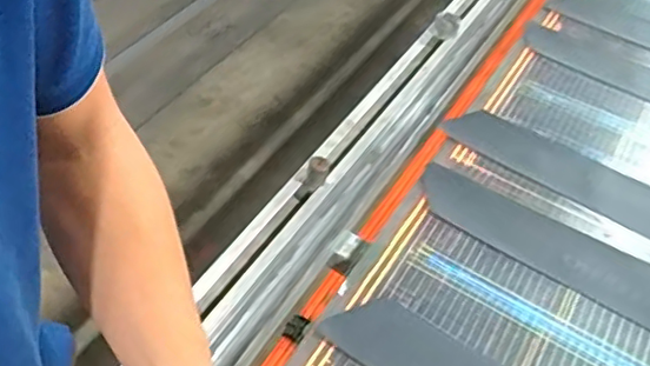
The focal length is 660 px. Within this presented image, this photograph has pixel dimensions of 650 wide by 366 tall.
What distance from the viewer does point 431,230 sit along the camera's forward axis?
34.08 inches

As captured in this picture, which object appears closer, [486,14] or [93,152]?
[93,152]

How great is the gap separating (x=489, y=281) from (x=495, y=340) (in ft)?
0.260

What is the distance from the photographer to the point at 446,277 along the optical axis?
80.7 cm

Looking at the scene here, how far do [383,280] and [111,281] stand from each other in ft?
1.340

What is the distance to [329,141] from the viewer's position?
90.8cm

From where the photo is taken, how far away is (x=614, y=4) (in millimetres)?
1320

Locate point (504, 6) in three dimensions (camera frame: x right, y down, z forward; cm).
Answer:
(33.0, -33.7, 131.4)

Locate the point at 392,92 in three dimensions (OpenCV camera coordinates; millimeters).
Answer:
(101, -146, 1080)

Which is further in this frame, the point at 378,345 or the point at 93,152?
the point at 378,345

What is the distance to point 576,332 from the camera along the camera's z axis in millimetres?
775

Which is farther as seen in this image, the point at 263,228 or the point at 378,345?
the point at 263,228

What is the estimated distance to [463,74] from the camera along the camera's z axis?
1.092 m

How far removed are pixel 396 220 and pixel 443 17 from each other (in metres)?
0.407

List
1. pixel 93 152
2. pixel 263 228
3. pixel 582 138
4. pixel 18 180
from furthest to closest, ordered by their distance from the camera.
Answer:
pixel 582 138 > pixel 263 228 > pixel 93 152 > pixel 18 180

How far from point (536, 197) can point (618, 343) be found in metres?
0.211

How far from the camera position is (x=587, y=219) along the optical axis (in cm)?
91.0

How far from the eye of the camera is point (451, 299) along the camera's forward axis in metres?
0.780

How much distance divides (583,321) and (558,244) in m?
0.099

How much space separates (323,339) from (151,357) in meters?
0.280

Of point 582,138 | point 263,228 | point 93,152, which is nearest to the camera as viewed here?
point 93,152

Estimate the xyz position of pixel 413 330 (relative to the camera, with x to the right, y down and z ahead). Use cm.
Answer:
(9.1, 16.0, 74.8)

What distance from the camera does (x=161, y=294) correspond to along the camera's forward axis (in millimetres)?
465
